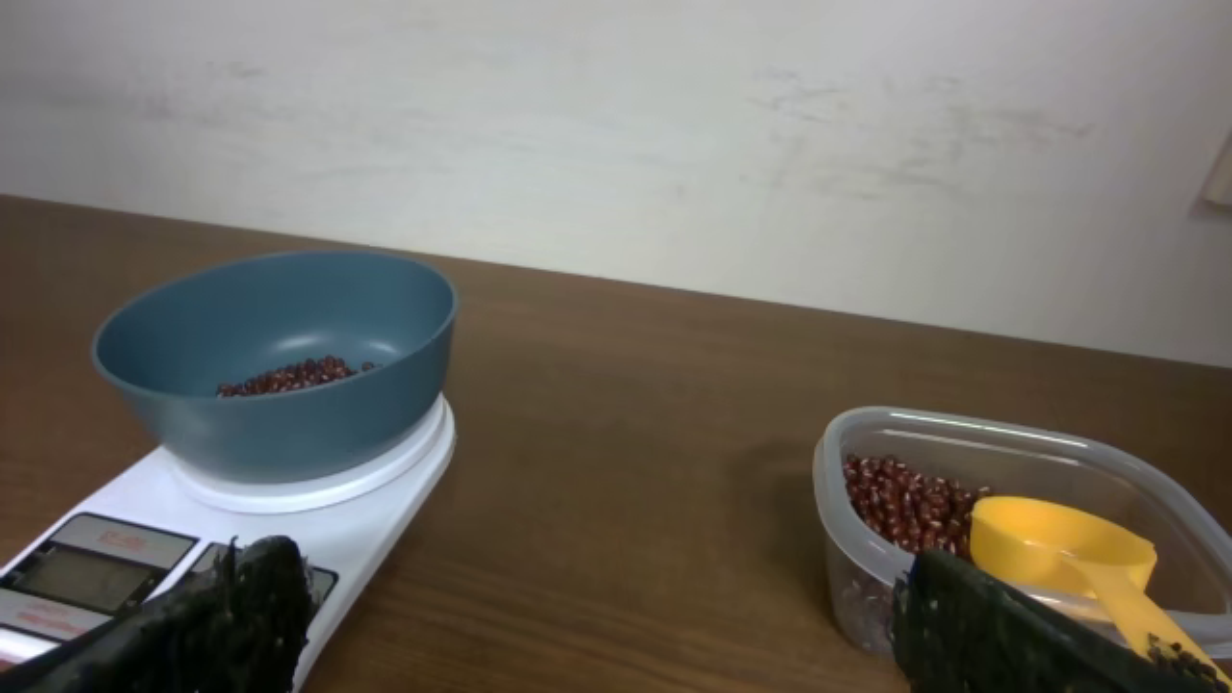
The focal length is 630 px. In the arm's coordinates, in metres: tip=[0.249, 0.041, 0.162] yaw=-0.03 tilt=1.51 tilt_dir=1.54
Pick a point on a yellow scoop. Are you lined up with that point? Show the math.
Yellow scoop: pixel (1050, 547)
Spot straight below the gripper: below the picture
Error right in the picture ≈ 0.181 m
Error up in the picture ≈ 0.116 m
Picture right, in the arm's axes = (cos(yaw), sin(yaw)) = (cos(-0.03), sin(-0.03)) = (1.000, -0.030)
Picture up, in the arm's axes = (-sin(yaw), cos(yaw)) = (0.030, 1.000)
Move = error right × picture right + error up × picture up = 0.181 × (1.000, -0.030) + 0.116 × (0.030, 1.000) = (0.184, 0.111) m
Goal = tip + move = (0.249, 0.041) + (0.184, 0.111) = (0.433, 0.152) m
Length of the move = √(0.184² + 0.111²) = 0.215 m
Lined up (within 0.02 m)? 0.215 ≥ 0.02, so no
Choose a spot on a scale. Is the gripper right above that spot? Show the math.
Scale: pixel (143, 536)
Spot straight below the gripper: below the picture
Error right in the picture ≈ -0.214 m
Error up in the picture ≈ 0.145 m
Picture right, in the arm's axes = (cos(yaw), sin(yaw)) = (cos(-0.03), sin(-0.03)) = (1.000, -0.030)
Picture up, in the arm's axes = (-sin(yaw), cos(yaw)) = (0.030, 1.000)
Move = error right × picture right + error up × picture up = -0.214 × (1.000, -0.030) + 0.145 × (0.030, 1.000) = (-0.210, 0.151) m
Goal = tip + move = (0.249, 0.041) + (-0.210, 0.151) = (0.039, 0.192) m
Length of the move = √((-0.210)² + 0.151²) = 0.259 m
Lined up (within 0.02 m)? 0.259 ≥ 0.02, so no
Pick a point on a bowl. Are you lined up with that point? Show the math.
Bowl: pixel (272, 310)
Spot straight below the gripper: below the picture
Error right in the picture ≈ -0.207 m
Error up in the picture ≈ 0.280 m
Picture right, in the arm's axes = (cos(yaw), sin(yaw)) = (cos(-0.03), sin(-0.03)) = (1.000, -0.030)
Picture up, in the arm's axes = (-sin(yaw), cos(yaw)) = (0.030, 1.000)
Move = error right × picture right + error up × picture up = -0.207 × (1.000, -0.030) + 0.280 × (0.030, 1.000) = (-0.199, 0.286) m
Goal = tip + move = (0.249, 0.041) + (-0.199, 0.286) = (0.050, 0.327) m
Length of the move = √((-0.199)² + 0.286²) = 0.348 m
Lined up (within 0.02 m)? 0.348 ≥ 0.02, so no
